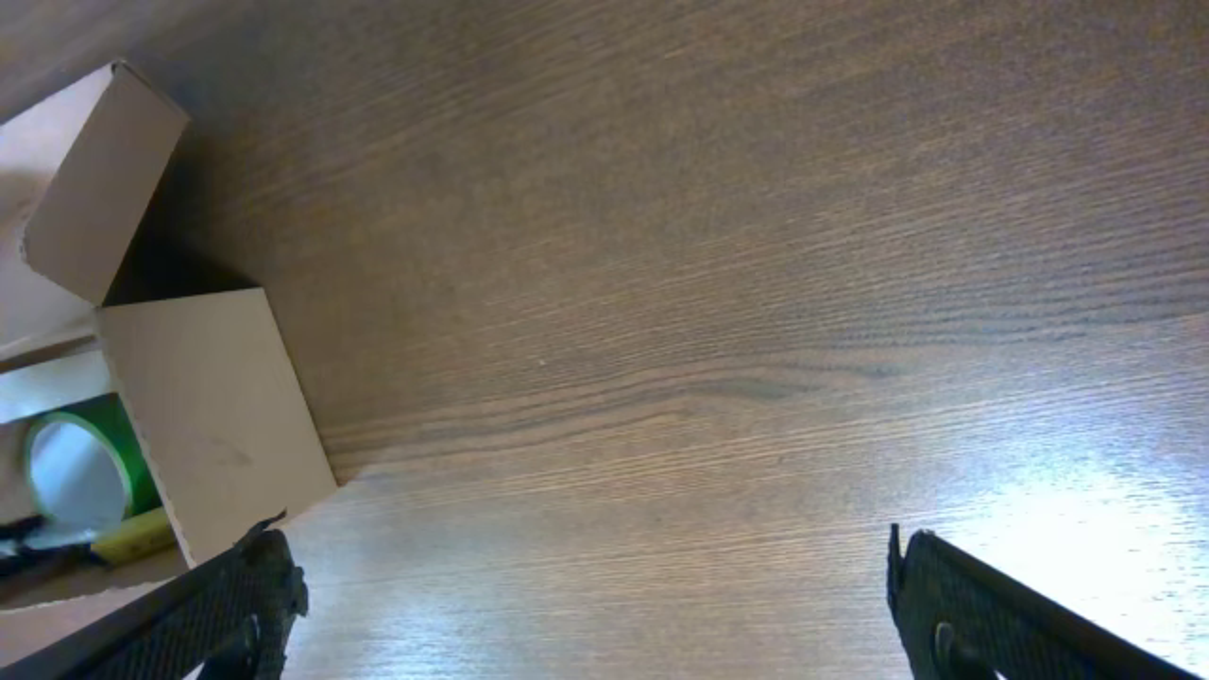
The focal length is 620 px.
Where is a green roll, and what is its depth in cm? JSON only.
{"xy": [78, 471], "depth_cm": 37.0}
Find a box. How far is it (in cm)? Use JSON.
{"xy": [208, 425], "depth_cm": 31.0}
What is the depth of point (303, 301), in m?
0.37
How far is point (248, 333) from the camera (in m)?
0.35
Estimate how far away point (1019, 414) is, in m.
0.27
